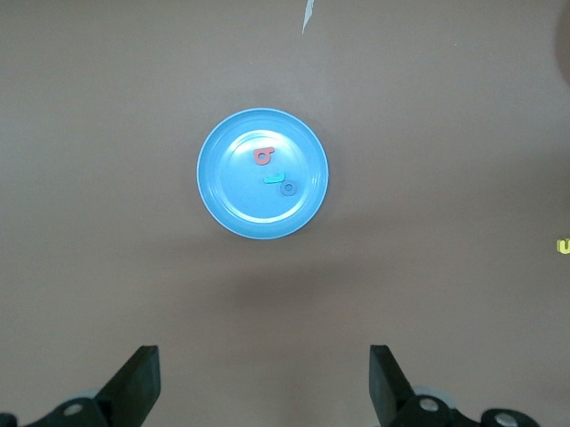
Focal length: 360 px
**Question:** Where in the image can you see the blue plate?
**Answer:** (232, 201)

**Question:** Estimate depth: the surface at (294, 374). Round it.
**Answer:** 62 cm.

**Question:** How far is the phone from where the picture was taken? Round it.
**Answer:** I can't tell, because I don't see any phone.

